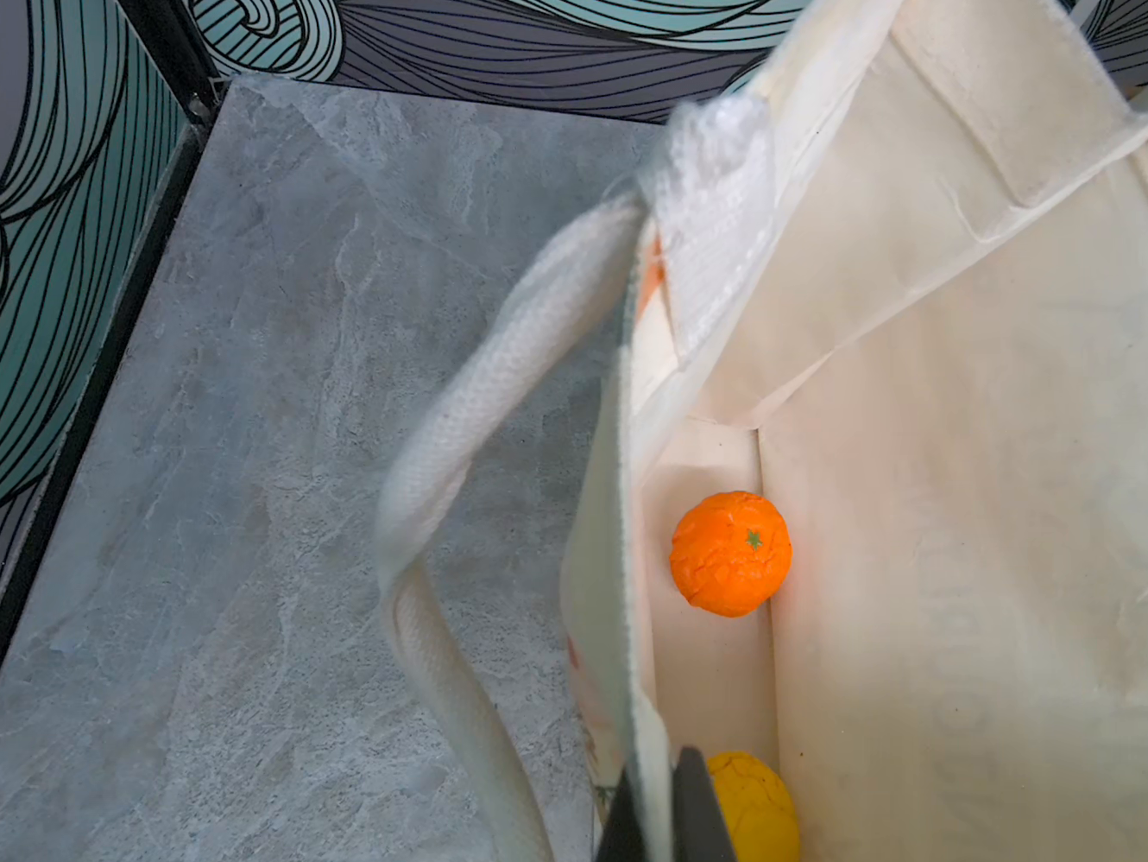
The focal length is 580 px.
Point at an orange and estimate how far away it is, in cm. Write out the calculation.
Location: (729, 552)
Edges: (680, 591), (781, 516)
Size in the image = sqrt((781 - 680)^2 + (591 - 516)^2) = 126 px
Actual size ≈ 7.1 cm
Distance = focal length * actual size / size in the image = 580 * 7.1 / 126 = 32.7 cm
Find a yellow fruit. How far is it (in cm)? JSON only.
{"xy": [758, 811], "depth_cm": 28.2}
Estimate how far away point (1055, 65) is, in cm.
12.8
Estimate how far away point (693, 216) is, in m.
0.093
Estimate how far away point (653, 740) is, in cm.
7.7
